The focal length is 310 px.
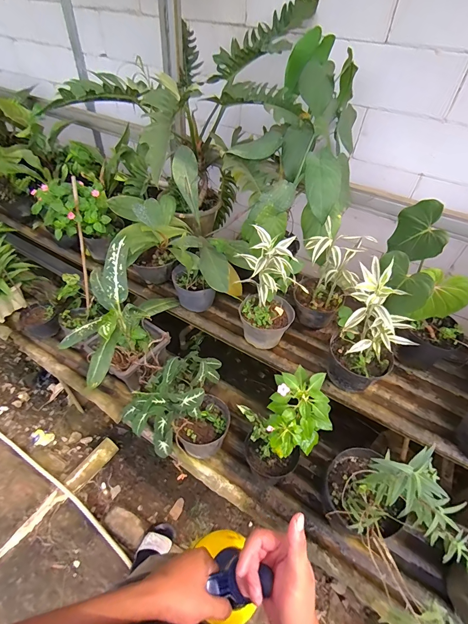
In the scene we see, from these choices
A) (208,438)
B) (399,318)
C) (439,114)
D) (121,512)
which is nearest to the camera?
(399,318)

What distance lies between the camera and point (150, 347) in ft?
3.935

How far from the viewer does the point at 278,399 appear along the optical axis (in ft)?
2.806

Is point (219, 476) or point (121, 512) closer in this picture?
point (219, 476)

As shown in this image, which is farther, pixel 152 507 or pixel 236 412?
pixel 152 507

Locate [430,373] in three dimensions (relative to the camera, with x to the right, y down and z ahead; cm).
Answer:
(66.0, 20.6, 105.7)

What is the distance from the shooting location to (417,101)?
1.228 m

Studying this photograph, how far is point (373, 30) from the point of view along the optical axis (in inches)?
46.65

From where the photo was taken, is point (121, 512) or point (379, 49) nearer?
point (379, 49)

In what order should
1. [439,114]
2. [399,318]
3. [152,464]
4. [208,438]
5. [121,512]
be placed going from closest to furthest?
[399,318] → [208,438] → [439,114] → [121,512] → [152,464]

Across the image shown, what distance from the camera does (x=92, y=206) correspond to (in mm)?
1223

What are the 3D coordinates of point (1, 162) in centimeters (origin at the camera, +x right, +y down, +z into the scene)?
(-107.8, -69.0, 145.7)

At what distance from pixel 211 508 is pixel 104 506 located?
0.465 m

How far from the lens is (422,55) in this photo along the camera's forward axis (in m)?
1.147

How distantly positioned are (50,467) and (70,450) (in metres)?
0.104

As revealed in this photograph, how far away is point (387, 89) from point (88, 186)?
1252mm

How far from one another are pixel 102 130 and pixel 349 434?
2.407m

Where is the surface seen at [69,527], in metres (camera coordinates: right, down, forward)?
(-0.688, 0.904, 1.320)

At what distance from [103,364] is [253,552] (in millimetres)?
773

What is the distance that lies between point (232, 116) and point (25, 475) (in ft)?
6.478

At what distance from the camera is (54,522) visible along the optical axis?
1.317 metres

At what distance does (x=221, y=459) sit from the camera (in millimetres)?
1096

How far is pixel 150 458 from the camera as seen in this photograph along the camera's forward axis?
62.89 inches
